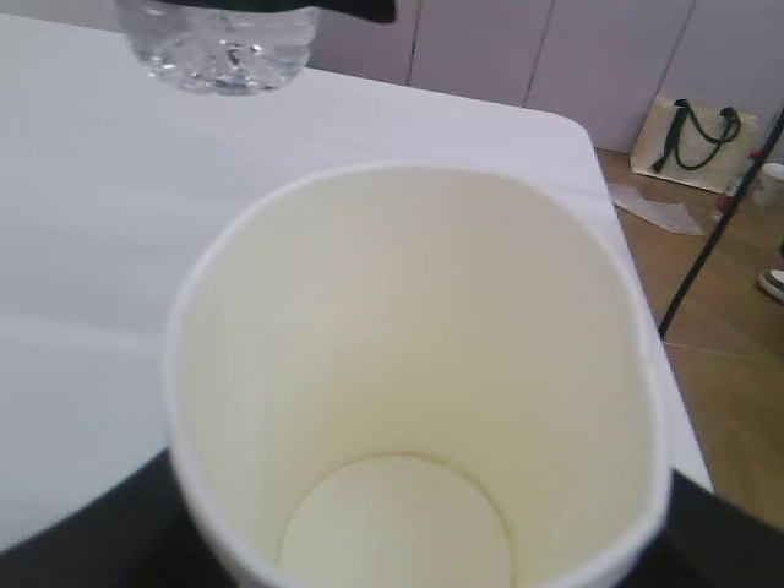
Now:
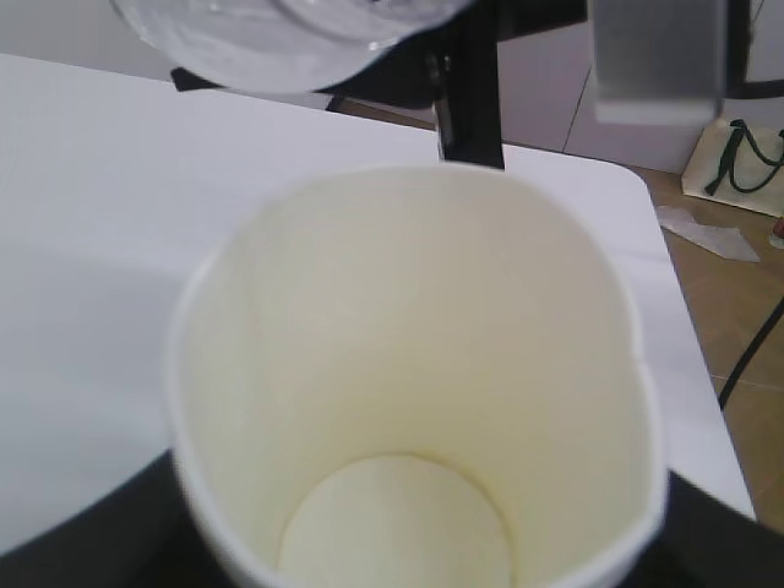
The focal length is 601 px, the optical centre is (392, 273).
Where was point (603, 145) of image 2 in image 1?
hidden
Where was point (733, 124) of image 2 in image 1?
[677, 103]
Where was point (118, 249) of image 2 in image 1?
[71, 187]
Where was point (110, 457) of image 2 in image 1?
[72, 369]
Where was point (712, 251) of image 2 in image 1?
[658, 226]
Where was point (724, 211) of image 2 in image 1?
[670, 187]
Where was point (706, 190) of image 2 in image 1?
[653, 168]
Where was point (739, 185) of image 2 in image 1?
[683, 163]
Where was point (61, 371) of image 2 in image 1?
[18, 295]
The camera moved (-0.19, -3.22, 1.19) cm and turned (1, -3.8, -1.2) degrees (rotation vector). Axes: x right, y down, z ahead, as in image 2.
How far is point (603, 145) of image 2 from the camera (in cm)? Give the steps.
Match in image 1: hidden, so can't triangulate
Depth: about 207.8 cm
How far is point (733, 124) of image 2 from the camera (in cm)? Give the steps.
Match in image 1: (677, 103)
Lens distortion: small
With the camera's turn undone = (677, 103) rotated by (-1, 3.8, 1.2) degrees = (730, 115)
Parallax in y = 115 - 124 = -9 px, too small to triangulate
Depth: about 193.9 cm
